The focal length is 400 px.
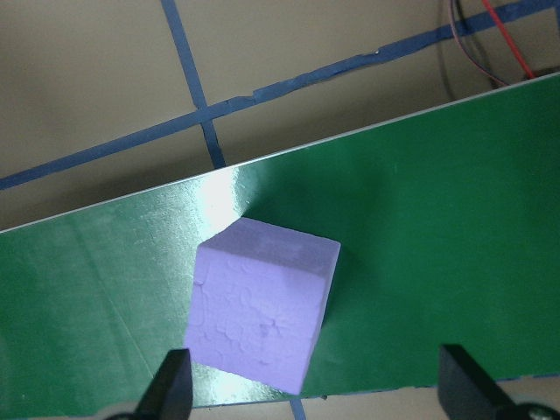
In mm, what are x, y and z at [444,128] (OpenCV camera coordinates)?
(79, -40, 200)

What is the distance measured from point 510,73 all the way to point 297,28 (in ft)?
0.454

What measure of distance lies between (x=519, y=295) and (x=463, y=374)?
10.4cm

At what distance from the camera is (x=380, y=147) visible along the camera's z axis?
0.208m

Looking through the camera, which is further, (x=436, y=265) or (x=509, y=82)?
(x=509, y=82)

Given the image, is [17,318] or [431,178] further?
[17,318]

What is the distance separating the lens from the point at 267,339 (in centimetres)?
18.3

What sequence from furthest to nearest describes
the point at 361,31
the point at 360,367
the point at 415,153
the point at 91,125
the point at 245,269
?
the point at 91,125, the point at 361,31, the point at 360,367, the point at 415,153, the point at 245,269

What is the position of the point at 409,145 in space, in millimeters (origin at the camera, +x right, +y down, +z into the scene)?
(64, -32, 205)

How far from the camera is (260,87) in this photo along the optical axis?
289 millimetres

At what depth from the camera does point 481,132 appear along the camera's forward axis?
0.196m

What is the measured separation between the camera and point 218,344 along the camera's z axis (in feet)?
0.623

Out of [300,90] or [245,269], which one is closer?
[245,269]

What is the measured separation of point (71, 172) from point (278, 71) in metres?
0.200

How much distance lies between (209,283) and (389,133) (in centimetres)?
11.6

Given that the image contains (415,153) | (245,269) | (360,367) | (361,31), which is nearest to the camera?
(245,269)

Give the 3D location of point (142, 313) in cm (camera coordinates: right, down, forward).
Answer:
(-9.2, 6.8, 26.3)

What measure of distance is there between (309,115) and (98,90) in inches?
6.77

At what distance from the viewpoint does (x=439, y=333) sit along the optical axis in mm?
219

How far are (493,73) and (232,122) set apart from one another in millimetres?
177

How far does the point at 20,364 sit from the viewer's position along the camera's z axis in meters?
0.301

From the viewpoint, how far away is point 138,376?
27.4 centimetres

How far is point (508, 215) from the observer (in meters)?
0.200
